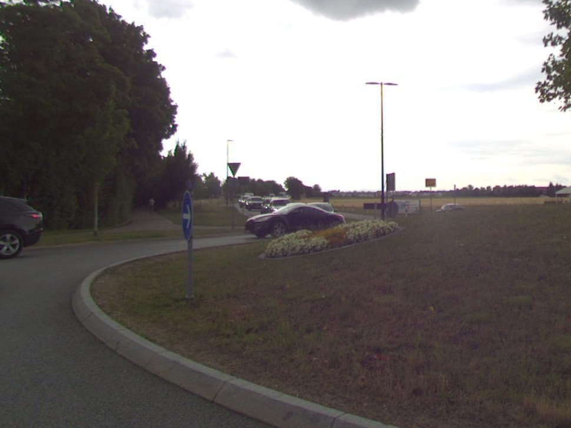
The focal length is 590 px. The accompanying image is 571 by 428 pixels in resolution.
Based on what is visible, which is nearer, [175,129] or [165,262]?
[165,262]

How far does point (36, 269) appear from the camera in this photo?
1225 centimetres

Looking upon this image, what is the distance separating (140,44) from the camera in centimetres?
4172

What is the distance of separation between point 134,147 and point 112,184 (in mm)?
3866

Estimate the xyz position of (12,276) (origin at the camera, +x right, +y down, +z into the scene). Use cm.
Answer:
(-455, 100, 1106)

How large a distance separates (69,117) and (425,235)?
25.4 m

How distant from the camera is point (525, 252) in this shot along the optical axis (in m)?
6.93

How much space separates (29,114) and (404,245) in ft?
90.6

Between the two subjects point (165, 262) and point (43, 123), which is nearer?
point (165, 262)

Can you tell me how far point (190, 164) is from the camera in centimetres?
6430

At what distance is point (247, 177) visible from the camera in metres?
42.6

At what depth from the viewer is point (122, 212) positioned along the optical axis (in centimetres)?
4222

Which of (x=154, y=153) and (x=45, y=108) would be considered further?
(x=154, y=153)

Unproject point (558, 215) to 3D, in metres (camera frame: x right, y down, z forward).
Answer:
(4.51, 0.05, 9.12)

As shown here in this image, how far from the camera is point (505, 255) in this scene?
6846mm

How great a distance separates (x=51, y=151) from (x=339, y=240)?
961 inches

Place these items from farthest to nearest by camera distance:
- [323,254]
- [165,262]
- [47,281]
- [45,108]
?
[45,108] > [165,262] > [47,281] > [323,254]

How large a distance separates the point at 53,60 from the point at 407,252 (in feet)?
97.2

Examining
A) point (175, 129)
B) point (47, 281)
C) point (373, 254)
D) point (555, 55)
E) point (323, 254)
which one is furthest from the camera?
point (175, 129)

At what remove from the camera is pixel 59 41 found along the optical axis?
29.7 m

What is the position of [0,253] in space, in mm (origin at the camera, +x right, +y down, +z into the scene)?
(-4742, 619, 11042)

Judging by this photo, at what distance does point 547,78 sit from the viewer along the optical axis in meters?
13.7

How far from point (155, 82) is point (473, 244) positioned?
39.7m
